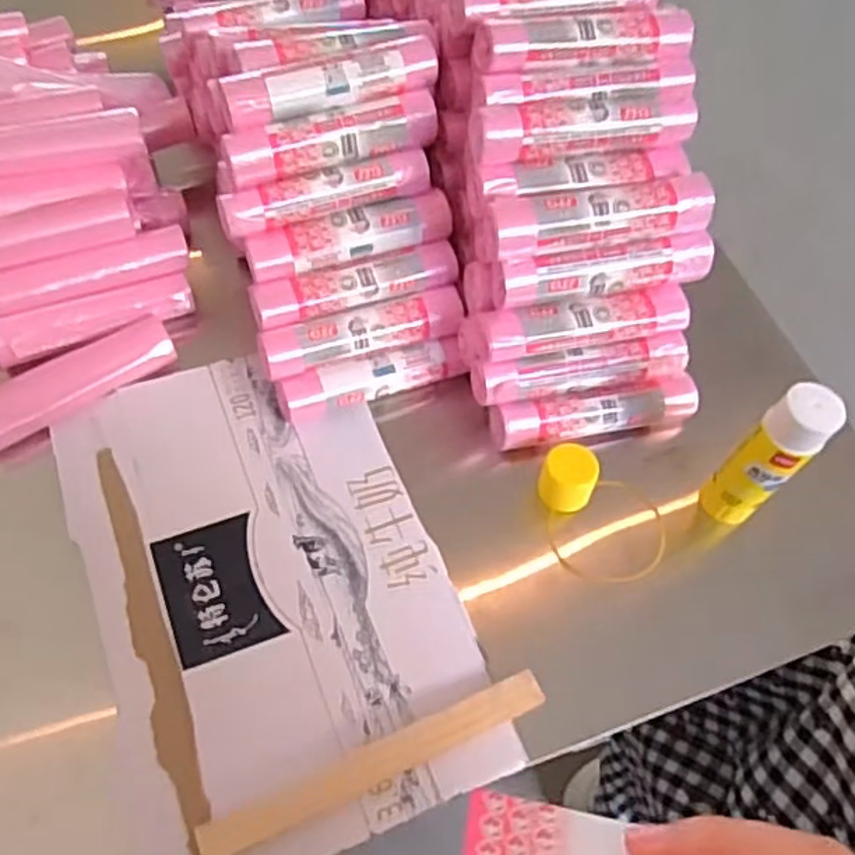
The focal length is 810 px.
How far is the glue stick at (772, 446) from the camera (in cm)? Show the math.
Opposite edges: (708, 517), (834, 391)
True size ~ 9.2 cm
Size in the image = sqrt((834 - 708)**2 + (517 - 391)**2) = 178 px
Distance = focal length * true size / size in the image = 810 * 9.2 / 178 = 41.9 cm
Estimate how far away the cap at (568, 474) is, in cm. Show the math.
Opposite edges: (568, 442), (568, 514)
True size ~ 4.0 cm
Size in the image = 514 - 442 = 72 px
Distance = focal length * true size / size in the image = 810 * 4.0 / 72 = 45.0 cm
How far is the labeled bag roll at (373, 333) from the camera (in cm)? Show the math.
Opposite edges: (261, 359), (462, 306)
True size ~ 12.0 cm
Size in the image = sqrt((462 - 261)**2 + (359 - 306)**2) = 208 px
Distance = focal length * true size / size in the image = 810 * 12.0 / 208 = 46.7 cm
